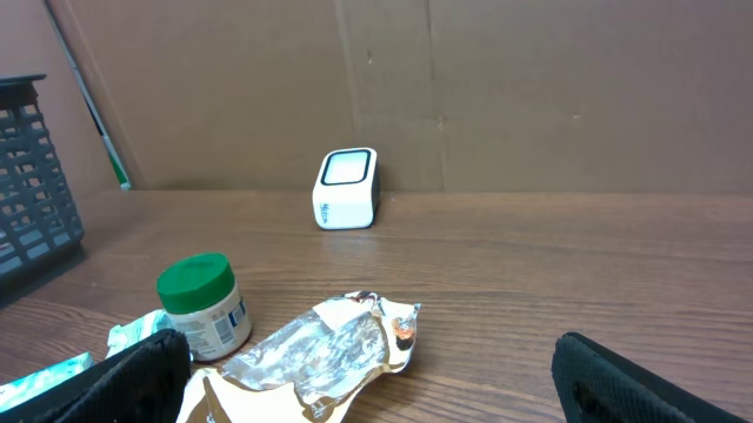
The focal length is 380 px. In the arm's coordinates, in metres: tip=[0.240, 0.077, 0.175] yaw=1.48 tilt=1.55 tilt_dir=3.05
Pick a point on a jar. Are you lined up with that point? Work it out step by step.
Jar: at (197, 287)
Where the gripper would land, going straight down: below the image
Gap right in the image ≈ -0.171 m
Gap up in the image ≈ 0.196 m
Image right, in the arm's axes = (cos(yaw), sin(yaw)) = (cos(1.48), sin(1.48)) = (0.091, 0.996)
Image up, in the arm's axes = (-sin(yaw), cos(yaw)) = (-0.996, 0.091)
Move = gap right × image right + gap up × image up = -0.171 × (0.091, 0.996) + 0.196 × (-0.996, 0.091) = (-0.211, -0.152) m
Target = tip + move = (0.240, 0.077) + (-0.211, -0.152) = (0.029, -0.075) m
Length of the move = √((-0.211)² + (-0.152)²) = 0.260 m
Lined up (within 0.02 m)? 0.260 ≥ 0.02, so no
